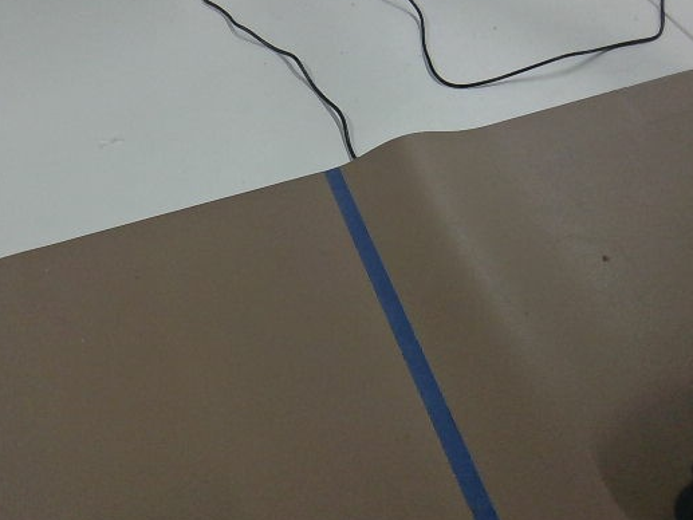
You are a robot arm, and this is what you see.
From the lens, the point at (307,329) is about 33.0cm away.
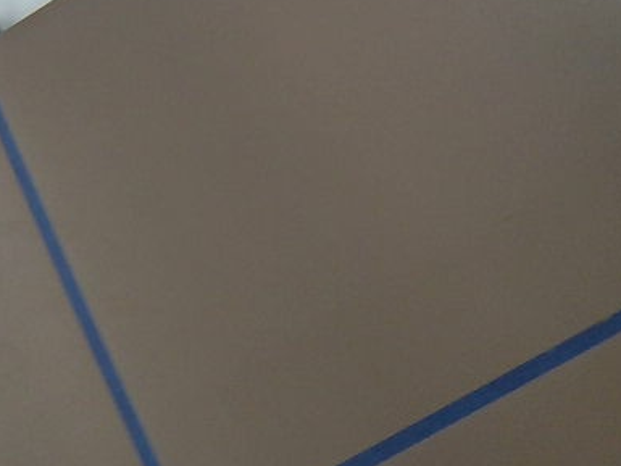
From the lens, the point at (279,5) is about 51.5cm away.
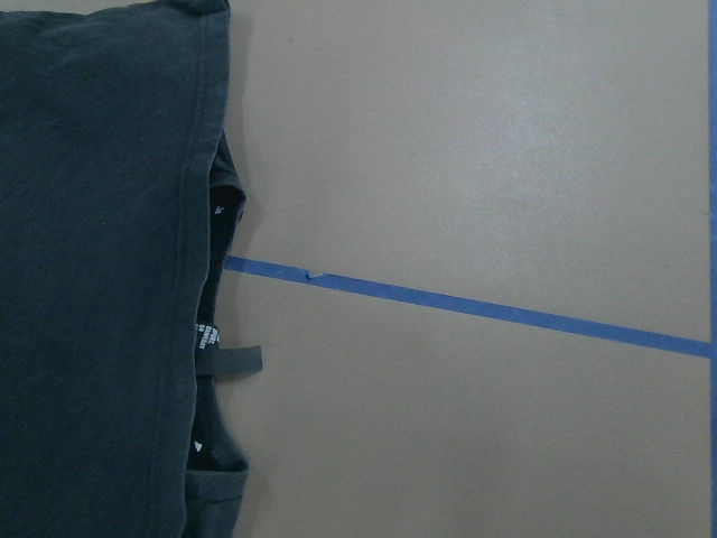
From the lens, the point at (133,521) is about 29.5cm away.
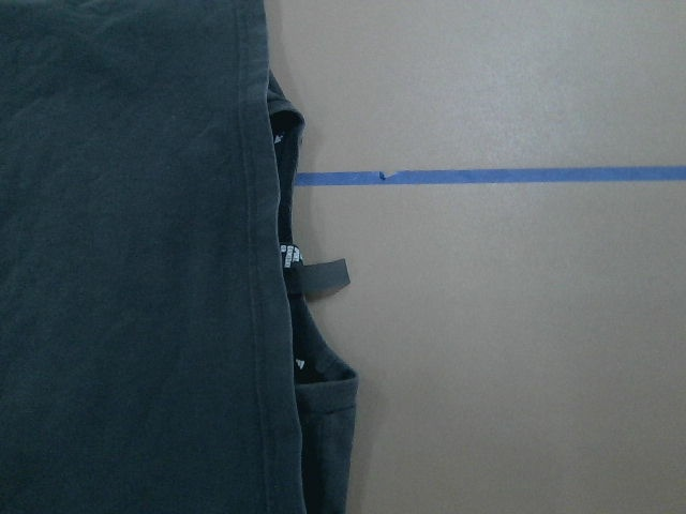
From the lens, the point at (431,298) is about 29.9cm away.
